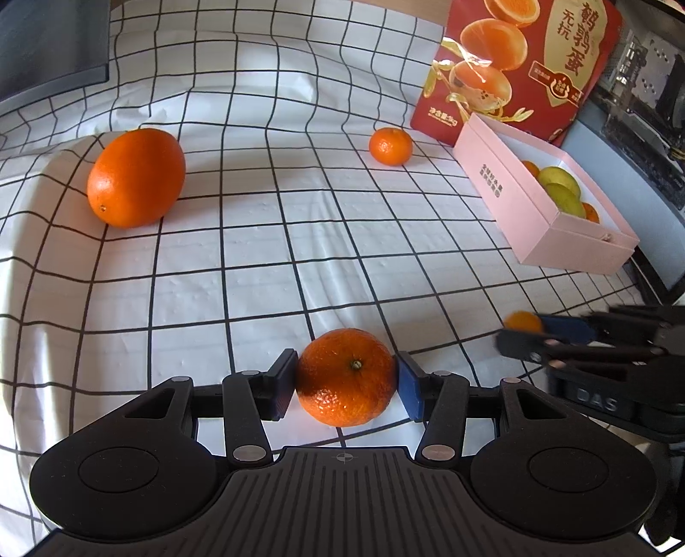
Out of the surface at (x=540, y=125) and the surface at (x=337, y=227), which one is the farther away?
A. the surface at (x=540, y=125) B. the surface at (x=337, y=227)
A
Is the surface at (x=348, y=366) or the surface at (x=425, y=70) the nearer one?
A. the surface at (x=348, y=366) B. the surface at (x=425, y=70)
A
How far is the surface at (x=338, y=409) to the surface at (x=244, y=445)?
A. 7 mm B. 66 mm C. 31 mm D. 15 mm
B
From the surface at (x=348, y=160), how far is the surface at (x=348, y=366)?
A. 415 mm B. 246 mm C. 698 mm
B
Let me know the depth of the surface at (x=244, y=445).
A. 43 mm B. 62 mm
B
